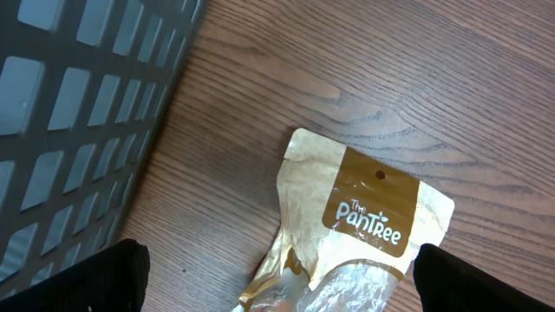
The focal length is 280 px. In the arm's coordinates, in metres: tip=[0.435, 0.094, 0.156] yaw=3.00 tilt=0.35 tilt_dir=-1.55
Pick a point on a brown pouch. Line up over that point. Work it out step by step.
Brown pouch: pixel (362, 213)
Where the gripper would land: (286, 181)
Error right in the image ≈ 0.058 m
Error up in the image ≈ -0.021 m
Image right, in the arm's axes = (cos(yaw), sin(yaw)) = (cos(3.00), sin(3.00)) = (-0.990, 0.141)
Image up, in the arm's axes = (-sin(yaw), cos(yaw)) = (-0.141, -0.990)
Move = error right × image right + error up × image up = 0.058 × (-0.990, 0.141) + (-0.021) × (-0.141, -0.990) = (-0.054, 0.029) m
Goal = tip + move = (0.435, 0.094) + (-0.054, 0.029) = (0.381, 0.123) m
Distance to move = √((-0.054)² + 0.029²) = 0.061 m
Lined up already (within 0.02 m)? 0.061 ≥ 0.02, so no
